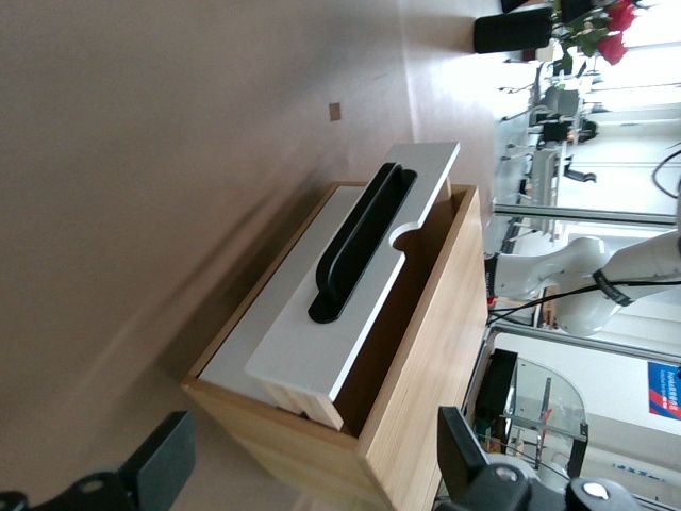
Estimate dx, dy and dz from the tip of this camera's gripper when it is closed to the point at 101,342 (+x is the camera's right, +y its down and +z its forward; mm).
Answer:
(-184, 4, 165)

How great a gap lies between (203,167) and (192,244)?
0.075m

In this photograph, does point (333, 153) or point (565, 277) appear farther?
point (565, 277)

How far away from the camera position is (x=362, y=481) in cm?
35.1

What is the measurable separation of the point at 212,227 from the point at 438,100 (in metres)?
0.740

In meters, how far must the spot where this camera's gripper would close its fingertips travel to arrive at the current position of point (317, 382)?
0.122

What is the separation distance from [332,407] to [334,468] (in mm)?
96

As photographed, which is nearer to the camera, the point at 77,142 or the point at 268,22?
the point at 77,142

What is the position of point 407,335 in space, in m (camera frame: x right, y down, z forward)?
(0.057, 0.069, 0.373)

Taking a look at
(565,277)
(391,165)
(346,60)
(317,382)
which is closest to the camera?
(317,382)

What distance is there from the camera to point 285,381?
296 millimetres

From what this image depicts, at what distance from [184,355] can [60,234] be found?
0.164 metres

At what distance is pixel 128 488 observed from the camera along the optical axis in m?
0.108

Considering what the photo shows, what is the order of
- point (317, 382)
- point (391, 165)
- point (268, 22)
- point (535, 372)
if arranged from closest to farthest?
point (317, 382) < point (391, 165) < point (268, 22) < point (535, 372)

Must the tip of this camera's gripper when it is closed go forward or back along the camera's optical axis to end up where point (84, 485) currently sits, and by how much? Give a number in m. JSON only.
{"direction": "back", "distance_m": 0.063}

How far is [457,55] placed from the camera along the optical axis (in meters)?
1.049

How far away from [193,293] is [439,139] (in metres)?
0.780

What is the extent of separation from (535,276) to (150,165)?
2.965ft

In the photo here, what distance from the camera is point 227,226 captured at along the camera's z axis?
0.433 metres

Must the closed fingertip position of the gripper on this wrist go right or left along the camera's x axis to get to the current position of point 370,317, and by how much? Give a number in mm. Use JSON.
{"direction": "right", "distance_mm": 31}

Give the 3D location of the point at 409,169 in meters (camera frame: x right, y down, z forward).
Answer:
(0.067, -0.093, 0.424)

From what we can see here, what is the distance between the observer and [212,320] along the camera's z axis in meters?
0.431

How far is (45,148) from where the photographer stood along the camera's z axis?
279 mm

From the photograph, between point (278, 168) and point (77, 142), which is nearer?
point (77, 142)

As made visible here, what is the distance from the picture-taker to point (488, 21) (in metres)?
1.089

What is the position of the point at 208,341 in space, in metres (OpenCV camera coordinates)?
(-0.141, 0.084, 0.428)

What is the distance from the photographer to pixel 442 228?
515 millimetres
